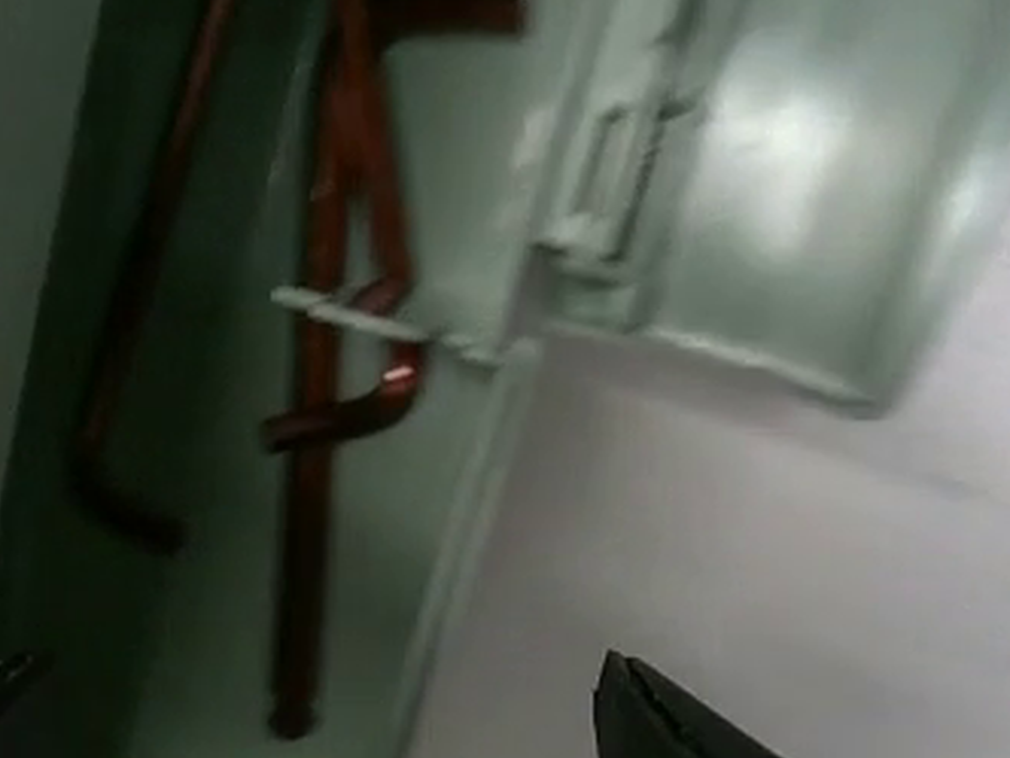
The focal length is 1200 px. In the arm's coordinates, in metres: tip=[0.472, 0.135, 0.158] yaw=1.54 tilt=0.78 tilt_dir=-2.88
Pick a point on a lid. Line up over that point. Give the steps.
Lid: at (701, 238)
Going straight down, the gripper lands at: (520, 533)
Offset right in the image ≈ 0.041 m
Offset up in the image ≈ 0.057 m
Image right, in the arm's axes = (cos(yaw), sin(yaw)) = (cos(1.54), sin(1.54)) = (0.031, 1.000)
Image up, in the arm's axes = (-sin(yaw), cos(yaw)) = (-1.000, 0.031)
Move = offset right · image right + offset up · image up = 0.041 · (0.031, 1.000) + 0.057 · (-1.000, 0.031) = (-0.056, 0.043) m
Target = tip + move = (0.472, 0.135) + (-0.056, 0.043) = (0.416, 0.178) m
Distance to move = √((-0.056)² + 0.043²) = 0.071 m
Lined up before the move (within 0.02 m)? 0.071 ≥ 0.02, so no
